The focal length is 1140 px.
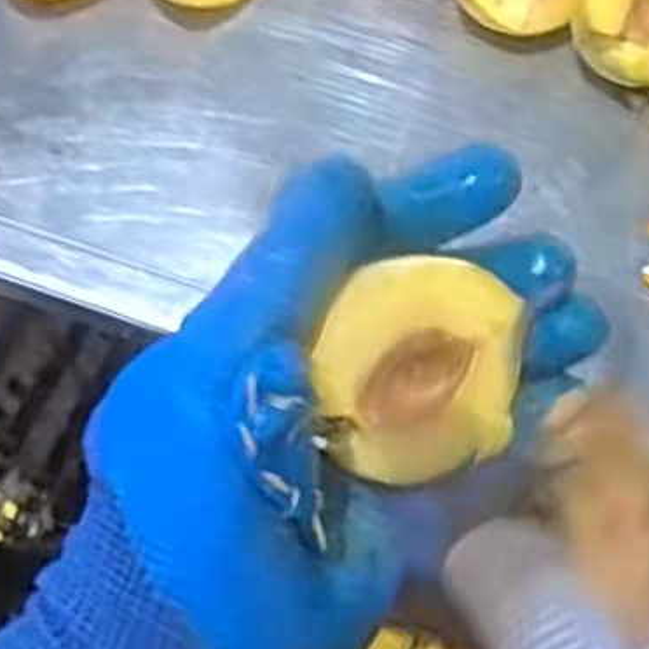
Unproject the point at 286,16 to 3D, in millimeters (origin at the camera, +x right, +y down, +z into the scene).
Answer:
(-16, -133, 492)

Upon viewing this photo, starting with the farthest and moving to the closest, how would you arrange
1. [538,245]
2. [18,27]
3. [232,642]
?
1. [18,27]
2. [538,245]
3. [232,642]

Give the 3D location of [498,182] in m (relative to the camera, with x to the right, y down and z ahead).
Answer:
(0.044, -0.036, 0.287)

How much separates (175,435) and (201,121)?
24.4 centimetres

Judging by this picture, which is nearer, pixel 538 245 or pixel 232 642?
pixel 232 642

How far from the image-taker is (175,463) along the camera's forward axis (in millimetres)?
248

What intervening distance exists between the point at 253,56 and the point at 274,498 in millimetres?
279

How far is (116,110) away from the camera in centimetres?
46.9

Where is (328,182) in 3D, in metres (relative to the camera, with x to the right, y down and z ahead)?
(0.001, -0.033, 0.263)

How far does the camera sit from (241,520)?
9.65 inches

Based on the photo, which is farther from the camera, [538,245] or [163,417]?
[538,245]

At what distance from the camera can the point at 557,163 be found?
17.73 inches

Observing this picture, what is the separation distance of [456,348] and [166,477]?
7.6cm

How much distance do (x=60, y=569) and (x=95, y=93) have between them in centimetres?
26.3

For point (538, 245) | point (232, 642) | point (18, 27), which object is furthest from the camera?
point (18, 27)

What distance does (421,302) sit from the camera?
0.884 ft

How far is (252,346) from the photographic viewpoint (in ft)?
0.800

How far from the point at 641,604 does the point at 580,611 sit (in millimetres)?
14

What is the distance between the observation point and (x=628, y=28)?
44.3 cm

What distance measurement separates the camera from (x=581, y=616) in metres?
0.233

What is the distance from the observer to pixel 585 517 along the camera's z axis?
0.235 m

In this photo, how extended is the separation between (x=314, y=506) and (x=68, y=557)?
54mm
